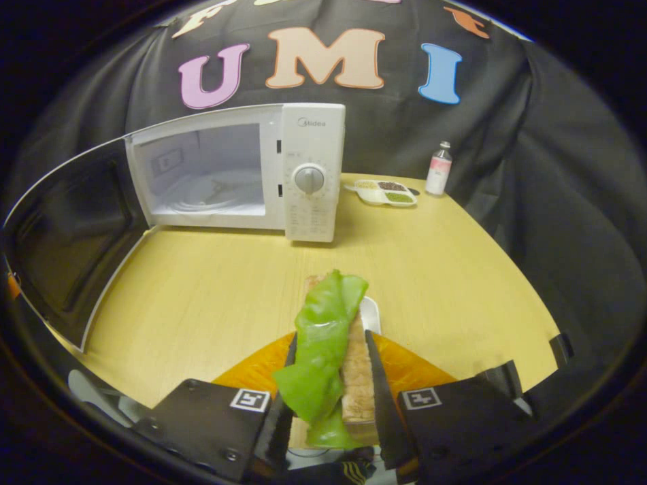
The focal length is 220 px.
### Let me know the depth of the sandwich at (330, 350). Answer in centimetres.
9.6 cm

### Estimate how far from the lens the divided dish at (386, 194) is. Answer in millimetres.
568 mm

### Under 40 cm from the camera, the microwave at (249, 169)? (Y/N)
N

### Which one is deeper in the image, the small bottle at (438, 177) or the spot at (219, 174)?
the small bottle at (438, 177)

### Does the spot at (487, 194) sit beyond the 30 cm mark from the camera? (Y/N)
Y

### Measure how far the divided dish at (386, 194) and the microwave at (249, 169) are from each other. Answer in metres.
0.373 m

